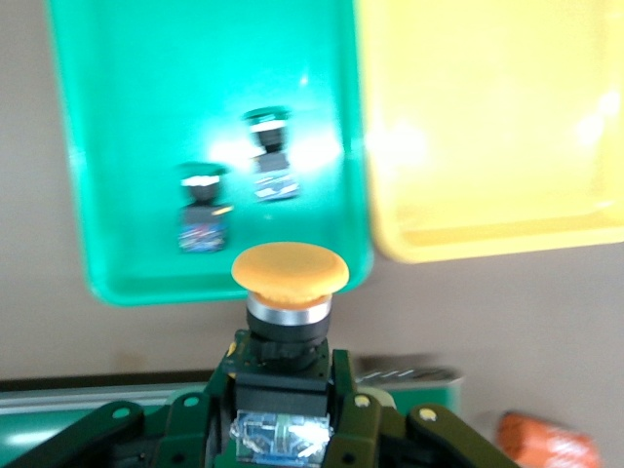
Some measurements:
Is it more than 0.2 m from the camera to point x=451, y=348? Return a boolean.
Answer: true
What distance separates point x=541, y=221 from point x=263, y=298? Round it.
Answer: around 0.34 m
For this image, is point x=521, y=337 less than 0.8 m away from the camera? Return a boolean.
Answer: true
